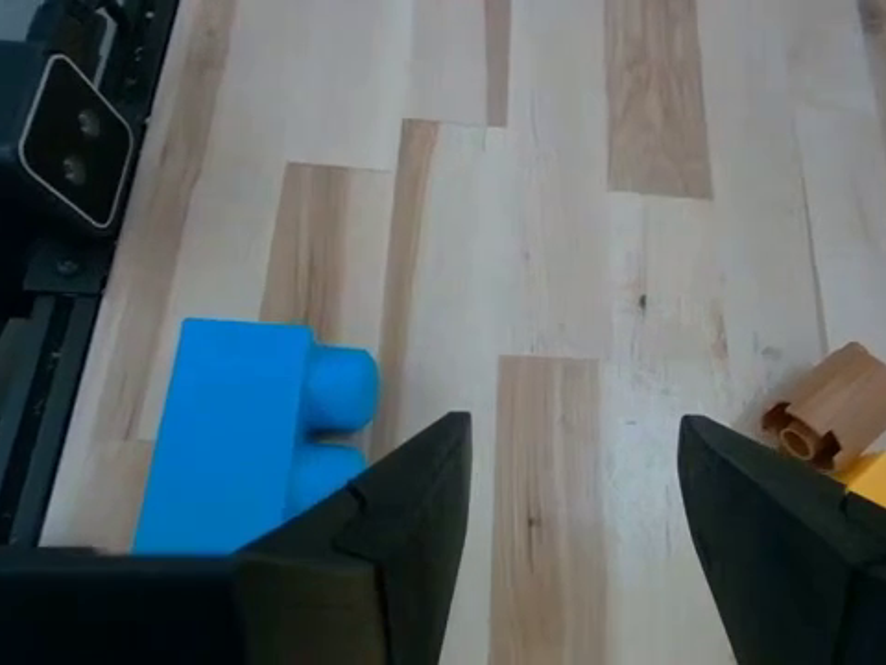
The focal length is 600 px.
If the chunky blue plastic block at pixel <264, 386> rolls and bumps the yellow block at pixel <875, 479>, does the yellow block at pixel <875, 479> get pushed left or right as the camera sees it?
right
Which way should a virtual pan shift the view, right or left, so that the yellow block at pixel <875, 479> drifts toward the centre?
right
